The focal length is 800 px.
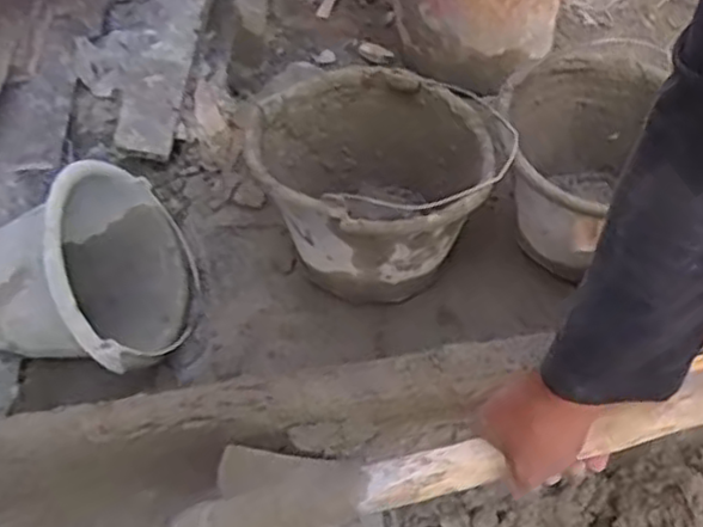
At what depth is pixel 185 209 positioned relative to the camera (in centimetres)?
126.3

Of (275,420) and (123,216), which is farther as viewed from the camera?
(123,216)

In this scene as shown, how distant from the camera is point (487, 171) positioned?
3.184 feet

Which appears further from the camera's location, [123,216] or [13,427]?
[123,216]

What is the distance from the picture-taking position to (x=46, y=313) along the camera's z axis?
1024mm

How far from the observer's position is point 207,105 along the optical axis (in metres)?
1.356

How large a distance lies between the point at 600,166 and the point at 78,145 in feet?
2.692

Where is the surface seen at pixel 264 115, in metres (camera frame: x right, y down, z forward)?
(-0.103, -0.191, 1.068)

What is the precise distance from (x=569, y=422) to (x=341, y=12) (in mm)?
1153

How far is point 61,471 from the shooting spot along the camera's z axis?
38.52 inches

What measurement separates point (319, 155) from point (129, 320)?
33.7 centimetres

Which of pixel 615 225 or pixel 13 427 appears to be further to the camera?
pixel 13 427

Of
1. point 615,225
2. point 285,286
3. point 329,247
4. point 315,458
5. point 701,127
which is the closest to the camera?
point 701,127

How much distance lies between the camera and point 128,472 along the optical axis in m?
0.982

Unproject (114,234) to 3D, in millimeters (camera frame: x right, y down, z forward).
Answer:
(-310, -40, 1179)

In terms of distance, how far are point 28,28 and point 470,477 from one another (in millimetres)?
1076

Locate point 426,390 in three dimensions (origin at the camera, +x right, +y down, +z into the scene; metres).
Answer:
(0.087, 0.140, 0.889)

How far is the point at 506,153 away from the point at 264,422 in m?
0.425

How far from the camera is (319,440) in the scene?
3.004 ft

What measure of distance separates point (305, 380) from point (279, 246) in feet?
1.069

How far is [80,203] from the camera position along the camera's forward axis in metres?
1.114

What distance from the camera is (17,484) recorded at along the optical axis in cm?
98.3

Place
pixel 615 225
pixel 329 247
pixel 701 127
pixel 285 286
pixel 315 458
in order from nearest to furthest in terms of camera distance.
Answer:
1. pixel 701 127
2. pixel 615 225
3. pixel 315 458
4. pixel 329 247
5. pixel 285 286
